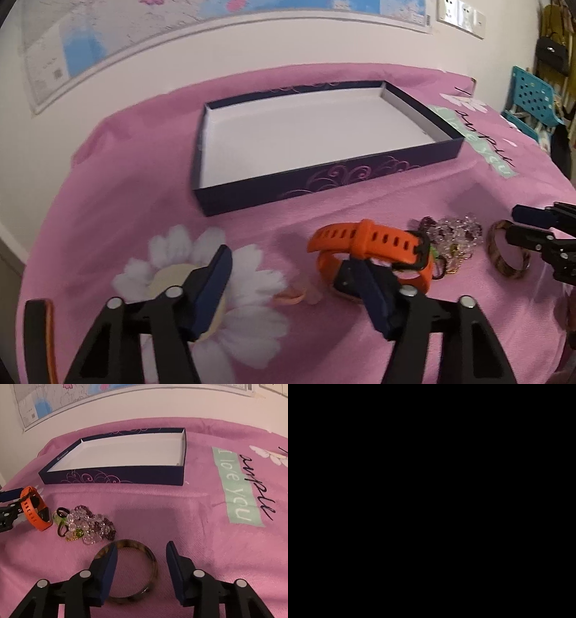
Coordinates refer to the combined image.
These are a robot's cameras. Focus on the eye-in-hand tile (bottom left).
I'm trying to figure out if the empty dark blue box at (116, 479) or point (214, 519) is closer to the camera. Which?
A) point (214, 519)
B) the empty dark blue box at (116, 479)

A

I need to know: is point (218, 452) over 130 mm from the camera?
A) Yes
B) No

A

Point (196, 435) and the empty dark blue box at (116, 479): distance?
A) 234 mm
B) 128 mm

A

